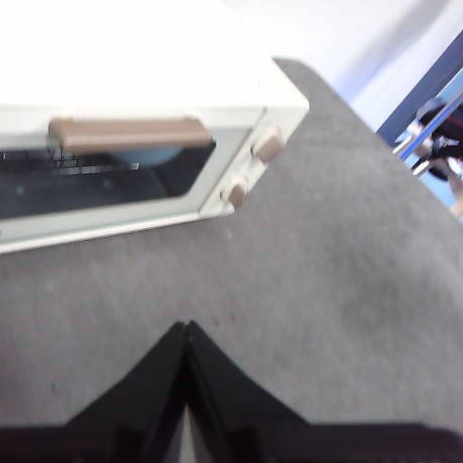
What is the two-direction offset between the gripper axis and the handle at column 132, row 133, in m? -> Left by 0.042 metres; up by 0.026 metres.
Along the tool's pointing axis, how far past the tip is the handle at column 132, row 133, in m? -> Around 0.260 metres.
